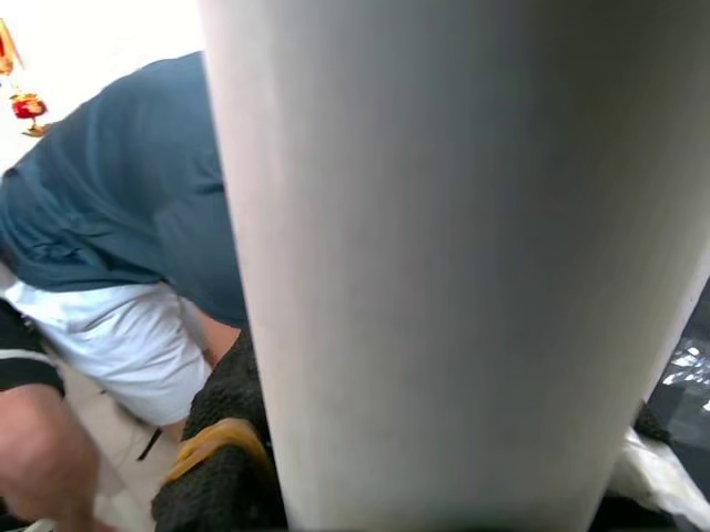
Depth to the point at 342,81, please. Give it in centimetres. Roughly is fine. 4
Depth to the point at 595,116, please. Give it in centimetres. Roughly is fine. 4
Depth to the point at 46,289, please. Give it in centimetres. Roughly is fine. 66
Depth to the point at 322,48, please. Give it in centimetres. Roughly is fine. 4
